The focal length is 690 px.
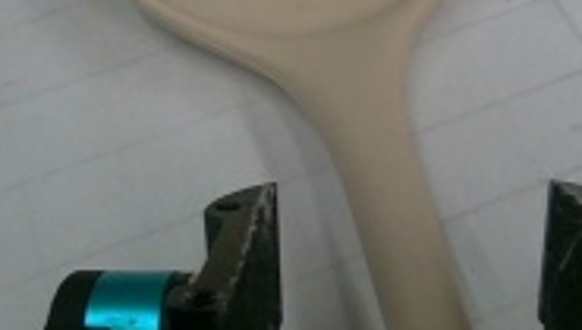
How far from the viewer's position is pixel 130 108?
144 mm

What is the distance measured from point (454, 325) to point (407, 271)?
0.012 metres

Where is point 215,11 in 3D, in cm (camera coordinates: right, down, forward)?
(-1.6, -3.3, 15.2)

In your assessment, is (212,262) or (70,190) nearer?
(212,262)

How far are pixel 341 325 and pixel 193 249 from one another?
0.031 m

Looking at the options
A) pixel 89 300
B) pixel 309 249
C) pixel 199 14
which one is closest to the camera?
pixel 89 300

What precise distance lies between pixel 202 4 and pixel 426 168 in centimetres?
6.1

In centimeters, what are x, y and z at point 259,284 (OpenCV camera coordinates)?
(-0.4, 1.5, 8.6)

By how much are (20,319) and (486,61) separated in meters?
0.104

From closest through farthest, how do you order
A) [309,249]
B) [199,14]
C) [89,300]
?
[89,300], [309,249], [199,14]

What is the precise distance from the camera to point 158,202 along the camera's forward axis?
0.134m

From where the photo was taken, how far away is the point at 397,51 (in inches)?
5.47

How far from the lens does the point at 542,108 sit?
0.449 feet

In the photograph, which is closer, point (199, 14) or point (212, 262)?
point (212, 262)

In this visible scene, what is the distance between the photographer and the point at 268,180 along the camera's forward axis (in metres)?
0.134

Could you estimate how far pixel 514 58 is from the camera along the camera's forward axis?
0.143 metres

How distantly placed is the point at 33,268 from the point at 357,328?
61 mm

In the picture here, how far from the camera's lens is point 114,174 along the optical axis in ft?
0.450

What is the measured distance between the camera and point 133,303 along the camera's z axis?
76mm

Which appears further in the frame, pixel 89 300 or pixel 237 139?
pixel 237 139

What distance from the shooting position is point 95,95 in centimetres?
14.6

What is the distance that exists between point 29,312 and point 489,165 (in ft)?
0.295

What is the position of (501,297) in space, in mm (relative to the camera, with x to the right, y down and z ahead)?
(38, 24, 119)
